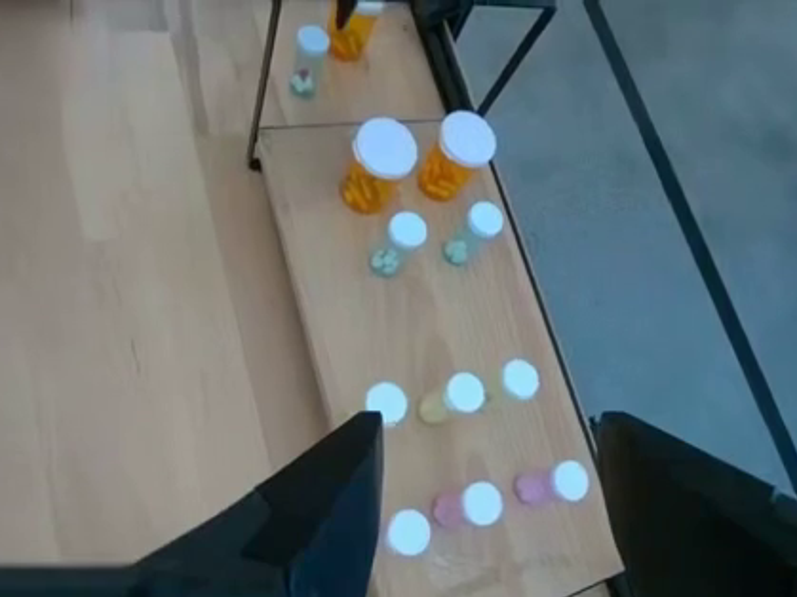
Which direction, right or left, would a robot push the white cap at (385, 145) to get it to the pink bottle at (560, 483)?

right

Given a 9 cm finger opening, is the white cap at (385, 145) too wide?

Nope

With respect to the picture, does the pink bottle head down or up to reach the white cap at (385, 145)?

up

